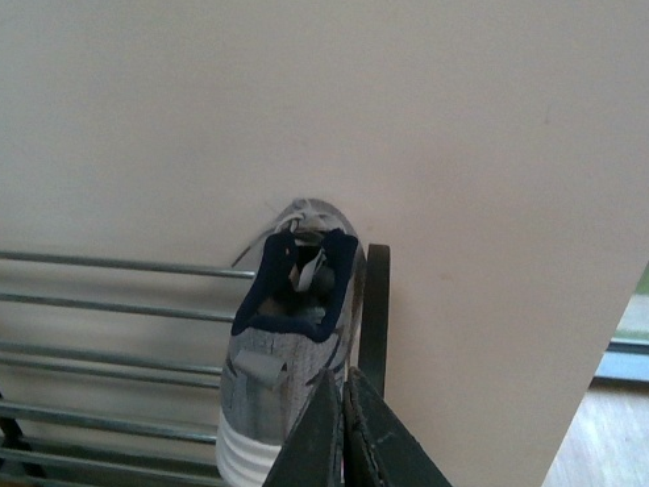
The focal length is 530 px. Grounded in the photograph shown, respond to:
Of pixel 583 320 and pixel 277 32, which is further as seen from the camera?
pixel 583 320

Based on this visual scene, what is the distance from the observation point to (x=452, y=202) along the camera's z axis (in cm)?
47.2

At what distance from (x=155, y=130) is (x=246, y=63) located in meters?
0.104

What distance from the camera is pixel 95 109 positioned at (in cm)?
45.4

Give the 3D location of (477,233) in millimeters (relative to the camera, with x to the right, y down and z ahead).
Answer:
(139, -9, 487)

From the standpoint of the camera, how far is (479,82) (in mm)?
416

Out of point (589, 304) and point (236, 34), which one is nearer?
point (236, 34)

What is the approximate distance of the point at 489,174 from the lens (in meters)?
0.456

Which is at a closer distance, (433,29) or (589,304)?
(433,29)

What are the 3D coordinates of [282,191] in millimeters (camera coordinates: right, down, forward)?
(-39, -47, 478)

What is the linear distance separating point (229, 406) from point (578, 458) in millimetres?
889

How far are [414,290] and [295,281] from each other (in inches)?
7.63

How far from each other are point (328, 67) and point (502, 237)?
0.716ft

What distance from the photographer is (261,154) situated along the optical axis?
1.513 feet

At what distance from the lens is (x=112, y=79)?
43.8 cm

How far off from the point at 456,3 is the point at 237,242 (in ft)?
0.910

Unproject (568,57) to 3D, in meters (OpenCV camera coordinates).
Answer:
(0.181, -0.138, 0.402)

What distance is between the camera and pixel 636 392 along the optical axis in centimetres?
110.7

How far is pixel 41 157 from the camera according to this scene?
19.04 inches

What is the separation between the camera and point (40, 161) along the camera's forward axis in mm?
485

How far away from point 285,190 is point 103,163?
0.172 metres
